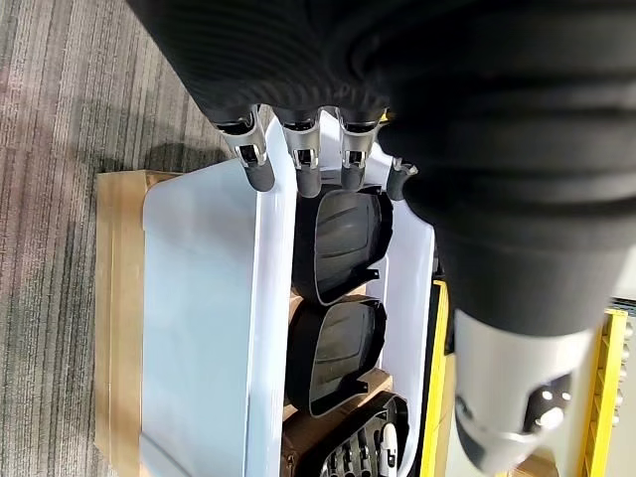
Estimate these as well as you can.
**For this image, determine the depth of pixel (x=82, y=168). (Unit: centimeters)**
47.4 cm.

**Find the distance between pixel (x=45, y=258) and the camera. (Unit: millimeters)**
454 mm.

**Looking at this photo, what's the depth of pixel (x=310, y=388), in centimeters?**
33.9 cm.

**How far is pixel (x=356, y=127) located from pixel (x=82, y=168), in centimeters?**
51.4 cm.

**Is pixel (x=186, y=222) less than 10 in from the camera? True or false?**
False.

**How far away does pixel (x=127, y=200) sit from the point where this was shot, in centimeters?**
42.1 cm.

